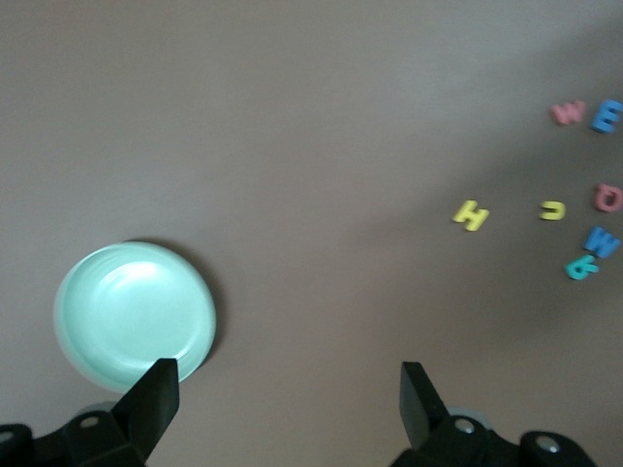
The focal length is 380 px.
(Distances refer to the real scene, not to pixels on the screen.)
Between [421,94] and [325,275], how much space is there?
10.17 inches

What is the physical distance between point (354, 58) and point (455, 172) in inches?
7.46

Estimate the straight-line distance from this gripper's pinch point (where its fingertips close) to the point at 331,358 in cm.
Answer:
36.9

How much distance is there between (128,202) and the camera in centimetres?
48.2

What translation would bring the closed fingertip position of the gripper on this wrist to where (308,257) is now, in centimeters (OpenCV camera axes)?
(0.2, -3.7, 33.1)

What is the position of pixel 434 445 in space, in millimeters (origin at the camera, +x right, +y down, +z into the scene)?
(31, 53, 96)

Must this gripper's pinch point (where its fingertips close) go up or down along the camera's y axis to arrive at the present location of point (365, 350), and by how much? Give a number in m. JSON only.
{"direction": "down", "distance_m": 0.092}

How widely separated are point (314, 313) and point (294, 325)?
32mm

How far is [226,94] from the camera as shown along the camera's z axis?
463mm

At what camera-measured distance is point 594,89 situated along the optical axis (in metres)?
0.468

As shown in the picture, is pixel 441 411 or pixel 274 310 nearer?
pixel 441 411

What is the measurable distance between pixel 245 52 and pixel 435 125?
25.1cm

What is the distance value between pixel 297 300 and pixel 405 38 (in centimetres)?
35.5

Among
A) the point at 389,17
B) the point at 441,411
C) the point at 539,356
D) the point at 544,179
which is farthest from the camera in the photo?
the point at 539,356

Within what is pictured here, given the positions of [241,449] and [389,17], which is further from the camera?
[241,449]

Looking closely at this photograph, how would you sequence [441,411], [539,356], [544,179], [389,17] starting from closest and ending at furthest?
[441,411], [389,17], [544,179], [539,356]

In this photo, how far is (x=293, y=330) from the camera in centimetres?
51.0

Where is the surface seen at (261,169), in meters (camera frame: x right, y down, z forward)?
(-0.067, -0.086, 0.477)

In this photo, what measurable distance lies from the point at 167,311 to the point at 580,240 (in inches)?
21.88

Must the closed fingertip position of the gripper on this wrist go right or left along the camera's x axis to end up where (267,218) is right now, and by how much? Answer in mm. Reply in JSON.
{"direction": "left", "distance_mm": 51}

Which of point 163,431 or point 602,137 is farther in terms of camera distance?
point 602,137

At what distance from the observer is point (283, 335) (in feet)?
1.676

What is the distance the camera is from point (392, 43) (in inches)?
17.98

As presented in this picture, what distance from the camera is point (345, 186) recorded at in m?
0.482

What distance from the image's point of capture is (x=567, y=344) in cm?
51.8

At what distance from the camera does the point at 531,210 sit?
1.607 feet

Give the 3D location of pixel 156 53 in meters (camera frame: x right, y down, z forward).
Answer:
(-0.192, -0.225, 0.455)
